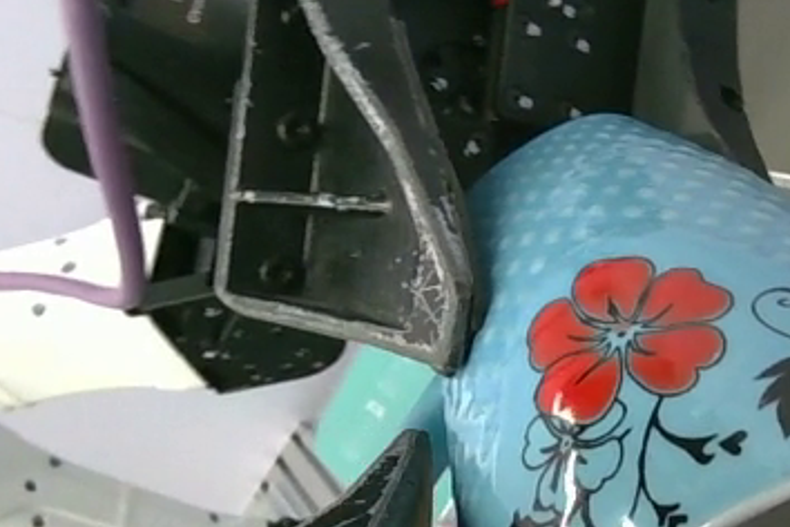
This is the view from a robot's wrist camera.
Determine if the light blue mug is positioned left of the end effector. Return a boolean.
False

